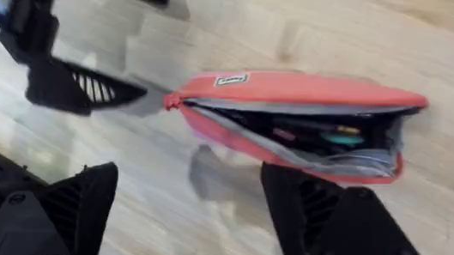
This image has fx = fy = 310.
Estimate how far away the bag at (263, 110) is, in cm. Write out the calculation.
Actual size ≈ 22.3 cm
Endpoints: (178, 90), (401, 143)
Apparent size = √((401 − 178)² + (143 − 90)²) = 229 px
Depth = focal length × actual size ÷ apparent size = 310 × 22.3 ÷ 229 = 30.2 cm
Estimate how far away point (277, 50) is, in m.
0.36
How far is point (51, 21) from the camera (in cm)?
27.1
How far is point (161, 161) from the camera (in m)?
0.41
